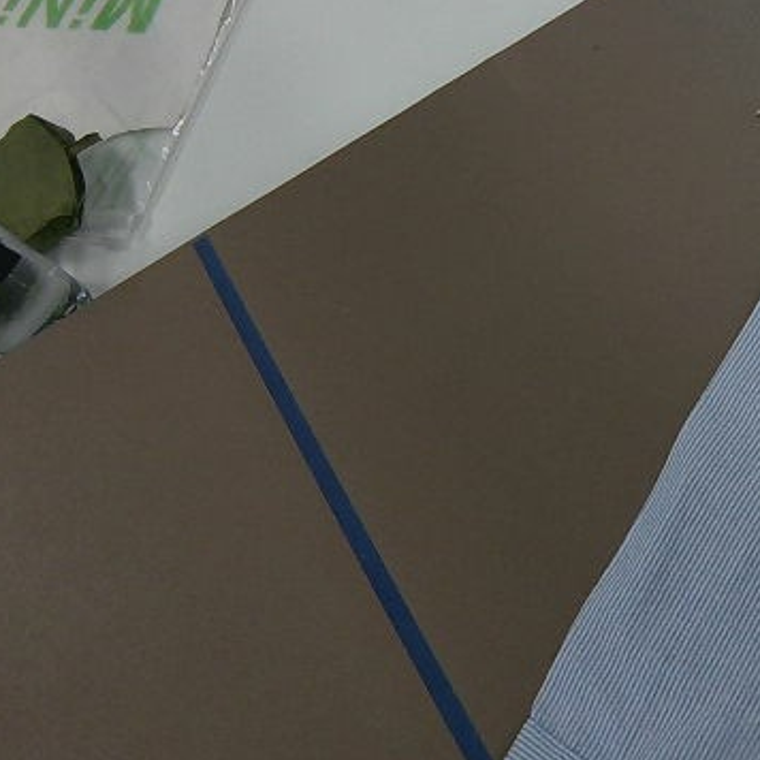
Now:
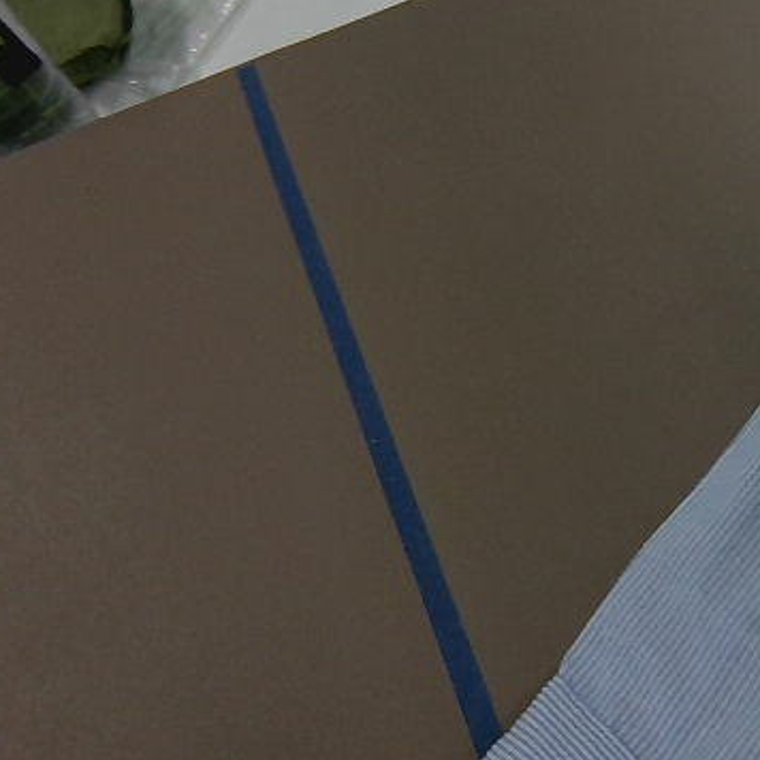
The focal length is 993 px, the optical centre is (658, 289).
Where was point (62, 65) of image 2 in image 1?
[31, 238]
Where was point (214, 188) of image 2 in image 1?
[195, 354]
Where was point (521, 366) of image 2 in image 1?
[469, 473]
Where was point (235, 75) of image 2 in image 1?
[194, 250]
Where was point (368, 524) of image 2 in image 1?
[369, 620]
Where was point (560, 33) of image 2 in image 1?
[460, 171]
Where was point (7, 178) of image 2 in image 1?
[19, 368]
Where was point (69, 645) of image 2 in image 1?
[157, 752]
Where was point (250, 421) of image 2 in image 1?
[263, 551]
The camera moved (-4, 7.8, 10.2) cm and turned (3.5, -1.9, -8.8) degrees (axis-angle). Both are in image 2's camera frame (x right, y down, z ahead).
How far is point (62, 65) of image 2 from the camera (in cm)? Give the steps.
Match in image 1: (31, 238)
Lens distortion: small
With the camera's turn undone = (31, 238) rotated by (-3.5, 1.9, 8.8) degrees = (89, 208)
Disparity in y = 208 - 65 = 143 px
Pixels from centre = 208 - 289 = -81 px
Depth = (focal length * move down - pixels from centre * move ahead) / disparity = (993 * 7.8 - (-81) * 10.2) / 143 = (7745.4 - (-826.2)) / 143 = 8571.6 / 143 = 59.9 cm
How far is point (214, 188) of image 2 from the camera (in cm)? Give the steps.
Match in image 1: (195, 354)
Lens distortion: small
With the camera's turn undone = (195, 354) rotated by (-3.5, 1.9, 8.8) degrees = (224, 345)
Disparity in y = 345 - 188 = 157 px
Pixels from centre = 345 - 289 = 56 px
Depth = (focal length * move down - pixels from centre * move ahead) / disparity = (993 * 7.8 - 56 * 10.2) / 157 = (7745.4 - 571.2) / 157 = 7174.2 / 157 = 45.7 cm
